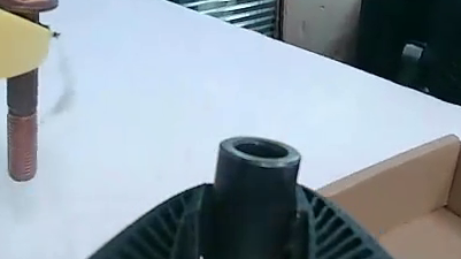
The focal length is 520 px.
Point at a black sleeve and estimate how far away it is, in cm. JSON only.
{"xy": [254, 172], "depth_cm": 11.5}
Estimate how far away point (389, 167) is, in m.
0.233
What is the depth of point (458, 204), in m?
0.279
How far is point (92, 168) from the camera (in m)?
0.297
